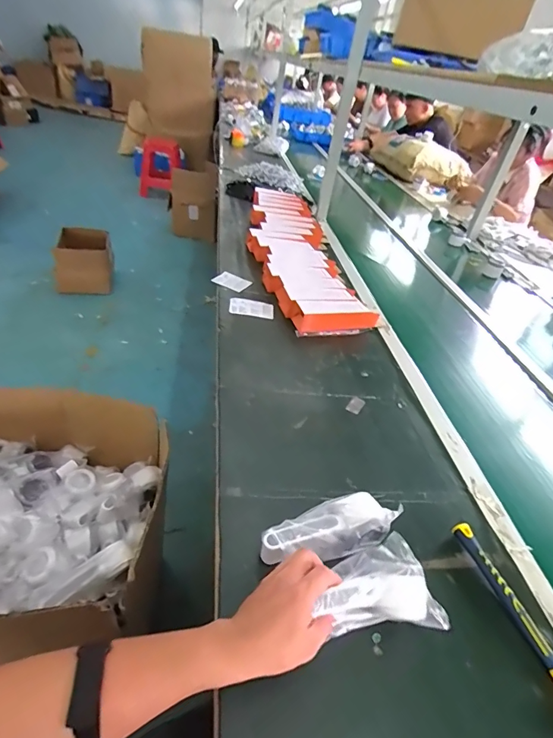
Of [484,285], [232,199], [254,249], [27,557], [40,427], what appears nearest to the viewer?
[27,557]

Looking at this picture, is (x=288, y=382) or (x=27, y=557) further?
(x=288, y=382)

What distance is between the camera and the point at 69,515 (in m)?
0.785

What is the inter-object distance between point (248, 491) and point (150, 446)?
462 millimetres

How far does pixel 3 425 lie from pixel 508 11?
1888mm

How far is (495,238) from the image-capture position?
5.811 feet

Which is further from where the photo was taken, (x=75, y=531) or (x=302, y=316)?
(x=302, y=316)

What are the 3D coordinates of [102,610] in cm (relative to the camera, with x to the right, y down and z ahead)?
(-25.0, 34.7, 59.1)

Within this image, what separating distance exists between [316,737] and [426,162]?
269.5 centimetres

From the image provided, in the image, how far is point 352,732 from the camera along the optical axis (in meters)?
0.407

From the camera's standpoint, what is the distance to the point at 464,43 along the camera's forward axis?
54.87 inches

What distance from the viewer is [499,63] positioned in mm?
850

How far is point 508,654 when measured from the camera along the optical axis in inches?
18.34

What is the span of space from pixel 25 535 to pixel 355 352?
72.5 centimetres

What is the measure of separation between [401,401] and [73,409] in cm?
71.9

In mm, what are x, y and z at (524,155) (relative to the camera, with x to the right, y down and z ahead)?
(1229, -1056, 2040)

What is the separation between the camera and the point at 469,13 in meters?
1.314

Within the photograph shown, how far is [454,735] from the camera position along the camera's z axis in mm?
410

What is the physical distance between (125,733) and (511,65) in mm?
1163

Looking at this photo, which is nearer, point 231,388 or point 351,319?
point 231,388

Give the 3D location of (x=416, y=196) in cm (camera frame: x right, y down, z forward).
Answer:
(80.7, -99.2, 237.3)

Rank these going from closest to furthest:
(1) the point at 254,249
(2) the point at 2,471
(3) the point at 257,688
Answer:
(3) the point at 257,688
(2) the point at 2,471
(1) the point at 254,249

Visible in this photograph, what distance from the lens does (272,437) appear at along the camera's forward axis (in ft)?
2.272
